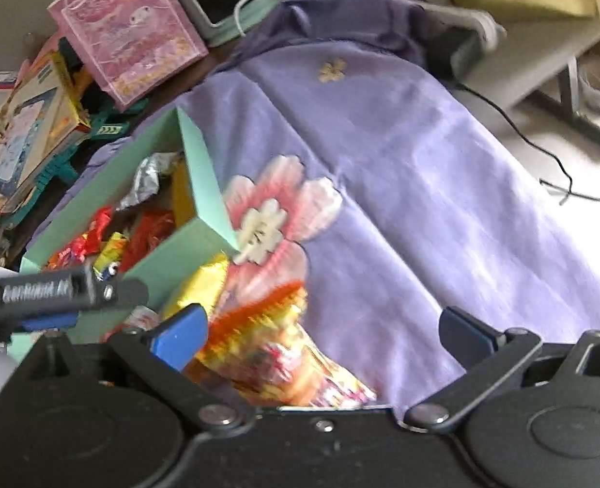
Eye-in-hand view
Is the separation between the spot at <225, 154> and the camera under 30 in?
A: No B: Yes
B: Yes
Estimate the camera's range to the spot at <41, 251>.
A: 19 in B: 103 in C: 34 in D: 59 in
A: 19 in
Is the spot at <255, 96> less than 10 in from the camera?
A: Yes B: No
B: No
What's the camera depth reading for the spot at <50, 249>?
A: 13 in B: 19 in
B: 19 in
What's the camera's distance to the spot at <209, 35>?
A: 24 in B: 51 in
A: 24 in
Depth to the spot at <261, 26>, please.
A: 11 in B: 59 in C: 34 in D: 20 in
D: 20 in
